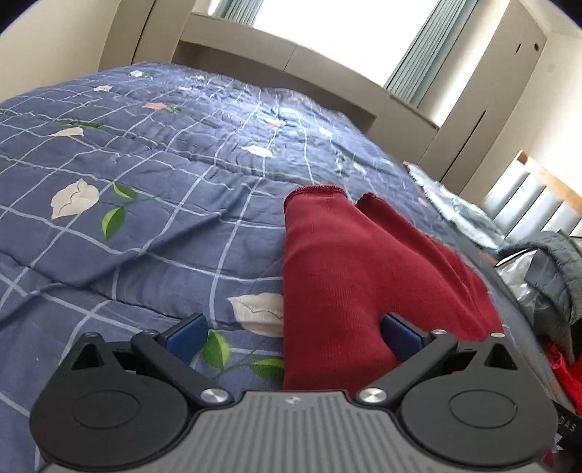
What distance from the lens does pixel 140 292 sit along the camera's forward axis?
14.7 cm

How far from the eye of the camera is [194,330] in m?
0.120

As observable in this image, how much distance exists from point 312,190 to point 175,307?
14.1 centimetres

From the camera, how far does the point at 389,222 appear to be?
0.224m

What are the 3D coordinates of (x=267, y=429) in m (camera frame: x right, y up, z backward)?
(-0.006, -0.038, -0.049)

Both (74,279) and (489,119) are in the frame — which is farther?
(489,119)

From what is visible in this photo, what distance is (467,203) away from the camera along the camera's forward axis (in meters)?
0.973

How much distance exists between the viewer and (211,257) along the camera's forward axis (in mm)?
196

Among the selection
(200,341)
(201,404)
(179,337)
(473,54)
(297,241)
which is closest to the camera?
(201,404)

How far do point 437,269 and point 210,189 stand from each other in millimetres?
227

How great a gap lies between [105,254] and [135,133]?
8.77 inches

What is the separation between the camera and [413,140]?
5.473 ft

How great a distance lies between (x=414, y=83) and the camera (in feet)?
5.735

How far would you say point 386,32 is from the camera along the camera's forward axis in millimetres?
1506

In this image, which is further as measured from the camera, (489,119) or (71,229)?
(489,119)

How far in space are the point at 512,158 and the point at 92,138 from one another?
230.7 cm

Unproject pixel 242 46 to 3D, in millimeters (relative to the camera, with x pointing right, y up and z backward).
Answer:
(-307, 1212, -1227)

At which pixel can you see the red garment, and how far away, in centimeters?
(357,276), 14.7 centimeters
